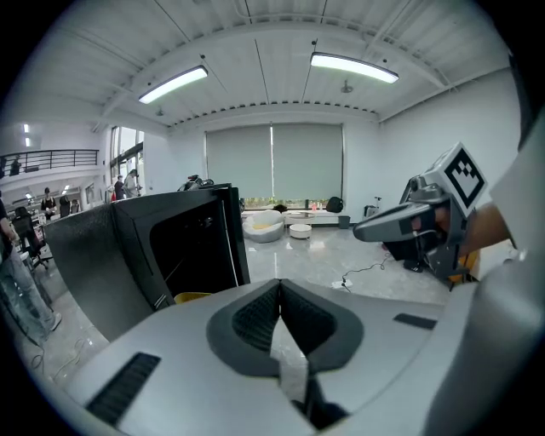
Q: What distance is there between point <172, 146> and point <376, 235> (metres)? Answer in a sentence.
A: They're about 4.36 m apart.
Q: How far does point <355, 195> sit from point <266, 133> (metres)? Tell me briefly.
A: Around 2.67 m, point to point.
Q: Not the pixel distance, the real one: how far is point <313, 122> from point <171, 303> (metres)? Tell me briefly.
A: Somewhere around 3.65 m.
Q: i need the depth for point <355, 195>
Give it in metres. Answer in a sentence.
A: The camera is 2.86 m from point <355, 195>.
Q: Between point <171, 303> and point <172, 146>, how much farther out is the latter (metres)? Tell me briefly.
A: By about 2.61 m.
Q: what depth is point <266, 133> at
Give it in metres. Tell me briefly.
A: Looks like 2.79 m.
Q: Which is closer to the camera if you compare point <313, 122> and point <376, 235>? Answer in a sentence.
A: Point <376, 235> is in front.
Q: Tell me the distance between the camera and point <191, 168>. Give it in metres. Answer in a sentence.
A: I'd say 2.91 m.
